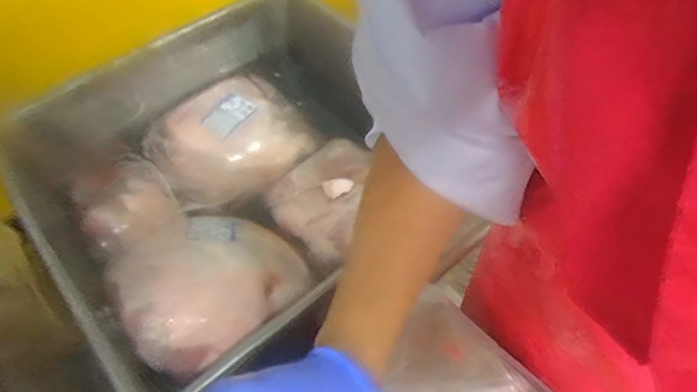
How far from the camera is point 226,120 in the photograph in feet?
3.178

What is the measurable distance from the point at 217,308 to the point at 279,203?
297 mm

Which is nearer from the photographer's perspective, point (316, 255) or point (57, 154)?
point (316, 255)

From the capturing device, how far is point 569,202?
0.172 m

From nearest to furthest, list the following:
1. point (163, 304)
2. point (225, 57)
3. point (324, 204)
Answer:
point (163, 304)
point (324, 204)
point (225, 57)

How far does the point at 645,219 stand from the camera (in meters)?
0.144

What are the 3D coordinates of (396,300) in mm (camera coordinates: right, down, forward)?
(32, 69, 313)

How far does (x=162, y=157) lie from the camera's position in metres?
0.994

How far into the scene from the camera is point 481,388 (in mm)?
437

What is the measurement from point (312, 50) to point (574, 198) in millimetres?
1046

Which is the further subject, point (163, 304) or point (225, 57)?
point (225, 57)

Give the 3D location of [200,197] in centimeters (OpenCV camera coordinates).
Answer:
(-27.8, 0.2, 89.5)

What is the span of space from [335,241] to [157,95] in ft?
1.711

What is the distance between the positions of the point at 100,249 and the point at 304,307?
1.327ft

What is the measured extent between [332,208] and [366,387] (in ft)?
1.931

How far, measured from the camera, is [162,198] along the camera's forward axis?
2.917 feet

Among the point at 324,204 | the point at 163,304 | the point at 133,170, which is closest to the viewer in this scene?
the point at 163,304

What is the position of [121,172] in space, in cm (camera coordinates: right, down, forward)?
(-46.4, -4.8, 97.8)

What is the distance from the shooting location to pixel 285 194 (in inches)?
35.83

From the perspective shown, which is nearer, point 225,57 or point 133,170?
point 133,170

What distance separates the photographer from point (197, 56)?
1.041 m

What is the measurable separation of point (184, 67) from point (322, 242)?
1.702 ft

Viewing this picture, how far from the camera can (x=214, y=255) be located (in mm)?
671
